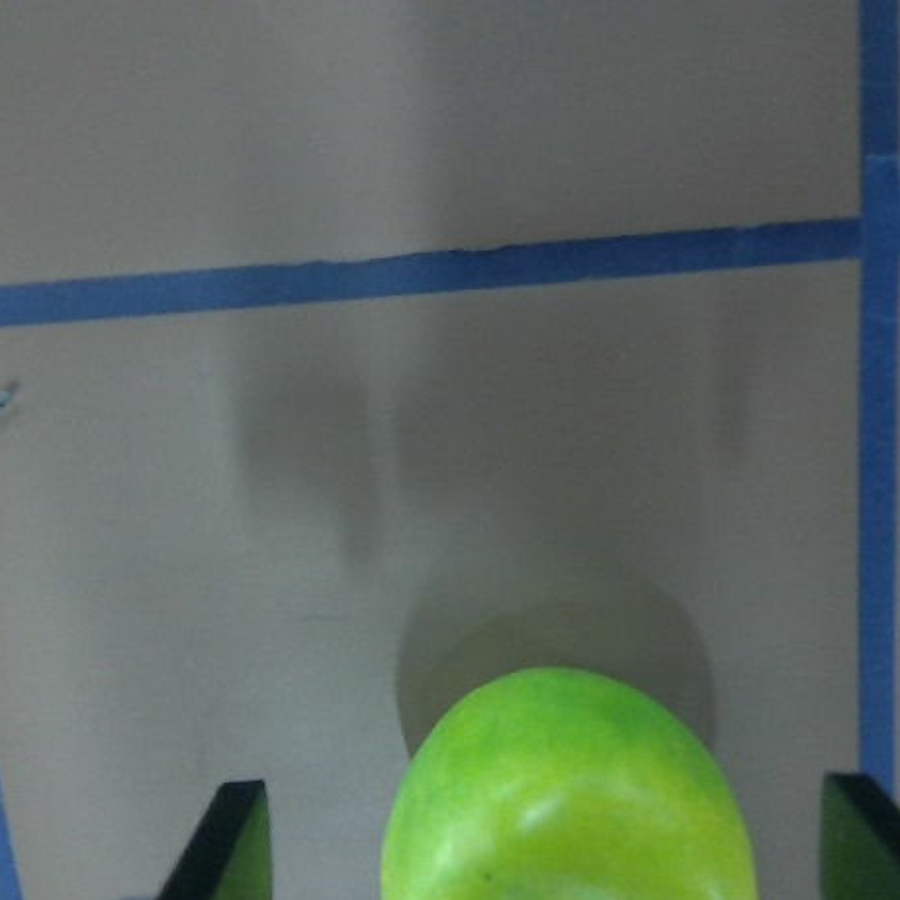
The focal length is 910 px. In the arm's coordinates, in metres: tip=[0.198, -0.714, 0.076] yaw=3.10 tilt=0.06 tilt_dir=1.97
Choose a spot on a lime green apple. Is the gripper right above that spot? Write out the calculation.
Lime green apple: pixel (562, 812)
Where the gripper would land: (523, 708)
Offset right in the image ≈ 0.007 m
Offset up in the image ≈ -0.016 m
Image right, in the arm's axes = (cos(yaw), sin(yaw)) = (cos(3.10), sin(3.10)) = (-0.999, 0.042)
Image up, in the arm's axes = (-sin(yaw), cos(yaw)) = (-0.042, -0.999)
Move = offset right × image right + offset up × image up = 0.007 × (-0.999, 0.042) + (-0.016) × (-0.042, -0.999) = (-0.006, 0.016) m
New position = tip + move = (0.198, -0.714) + (-0.006, 0.016) = (0.192, -0.698) m
Distance to move = √((-0.006)² + 0.016²) = 0.017 m
Lined up (within 0.02 m)? 0.017 < 0.02, so yes
